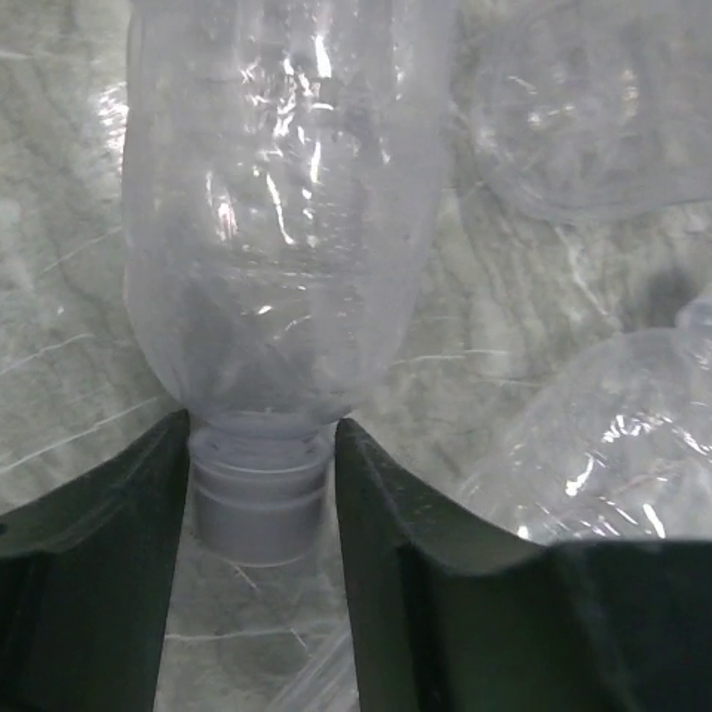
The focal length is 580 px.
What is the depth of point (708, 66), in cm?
17.9
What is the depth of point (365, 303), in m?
0.12
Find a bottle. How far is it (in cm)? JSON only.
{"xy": [285, 166], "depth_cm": 10.3}
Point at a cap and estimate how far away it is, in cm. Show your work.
Position in the image: (260, 490)
Edge pixels: (194, 494), (324, 503)
Size in the image = √((324 - 194)² + (503 - 494)²) = 130 px
Physical size ≈ 2.9 cm
Depth = focal length · physical size / size in the image = 580 · 2.9 / 130 = 12.9 cm
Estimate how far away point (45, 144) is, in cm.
13.4
